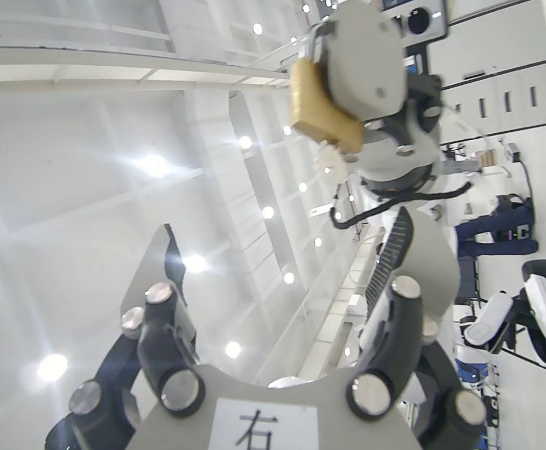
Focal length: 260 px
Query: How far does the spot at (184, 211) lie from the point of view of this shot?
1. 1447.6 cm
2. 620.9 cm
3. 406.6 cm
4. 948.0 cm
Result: 3. 406.6 cm
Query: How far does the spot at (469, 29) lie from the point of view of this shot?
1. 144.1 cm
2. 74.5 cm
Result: 1. 144.1 cm
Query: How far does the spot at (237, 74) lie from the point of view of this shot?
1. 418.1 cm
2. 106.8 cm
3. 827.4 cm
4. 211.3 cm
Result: 1. 418.1 cm
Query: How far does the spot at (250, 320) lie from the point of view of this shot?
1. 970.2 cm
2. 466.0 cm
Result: 2. 466.0 cm
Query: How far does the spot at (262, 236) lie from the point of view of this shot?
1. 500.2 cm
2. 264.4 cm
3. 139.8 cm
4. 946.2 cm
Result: 1. 500.2 cm
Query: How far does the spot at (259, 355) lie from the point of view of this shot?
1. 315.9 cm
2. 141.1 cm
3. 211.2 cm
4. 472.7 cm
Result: 4. 472.7 cm
